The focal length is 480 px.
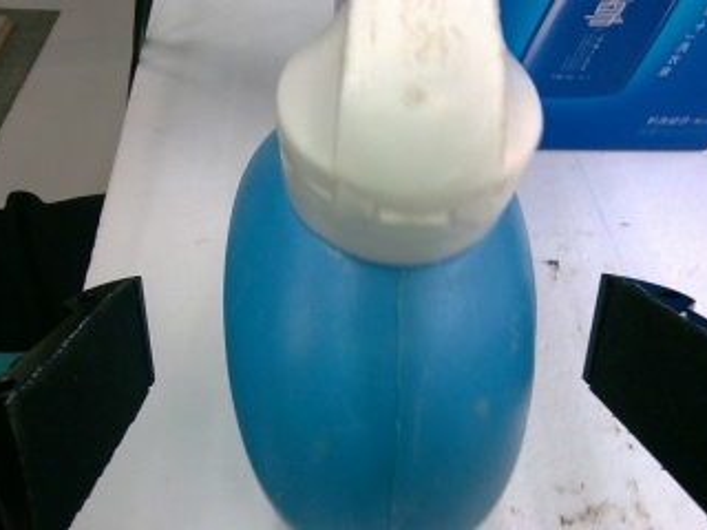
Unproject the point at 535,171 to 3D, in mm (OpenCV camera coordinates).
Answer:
(114, -59, 313)

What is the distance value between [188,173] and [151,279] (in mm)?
76

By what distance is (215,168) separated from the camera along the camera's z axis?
0.293 metres

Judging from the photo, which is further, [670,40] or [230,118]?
[230,118]

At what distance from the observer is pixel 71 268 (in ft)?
1.137

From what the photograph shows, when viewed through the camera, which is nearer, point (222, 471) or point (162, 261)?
point (222, 471)

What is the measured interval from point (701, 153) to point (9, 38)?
169.3 centimetres

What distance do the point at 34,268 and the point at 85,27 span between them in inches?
54.18

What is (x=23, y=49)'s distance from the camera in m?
1.302

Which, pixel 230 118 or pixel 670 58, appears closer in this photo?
pixel 670 58

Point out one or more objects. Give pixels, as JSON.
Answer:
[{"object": "bottle", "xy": [378, 376]}]

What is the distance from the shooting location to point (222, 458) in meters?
0.209

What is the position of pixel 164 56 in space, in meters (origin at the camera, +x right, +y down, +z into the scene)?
(-0.140, -0.155, 0.344)

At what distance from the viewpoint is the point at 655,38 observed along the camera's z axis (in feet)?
0.837

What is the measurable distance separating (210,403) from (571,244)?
0.710ft

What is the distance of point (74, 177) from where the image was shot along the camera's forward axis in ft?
3.552

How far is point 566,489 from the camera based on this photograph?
21.7cm

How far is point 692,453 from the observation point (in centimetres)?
8.0
